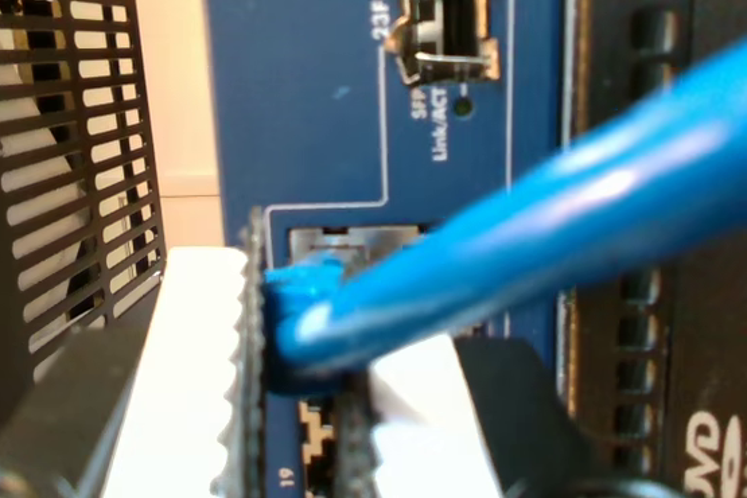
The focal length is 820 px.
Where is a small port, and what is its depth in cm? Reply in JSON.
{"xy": [440, 41], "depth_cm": 10.0}
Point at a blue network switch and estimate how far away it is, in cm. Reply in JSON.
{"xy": [330, 143], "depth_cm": 10.6}
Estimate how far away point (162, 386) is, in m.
0.082
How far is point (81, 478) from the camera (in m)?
0.070
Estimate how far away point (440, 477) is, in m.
0.071
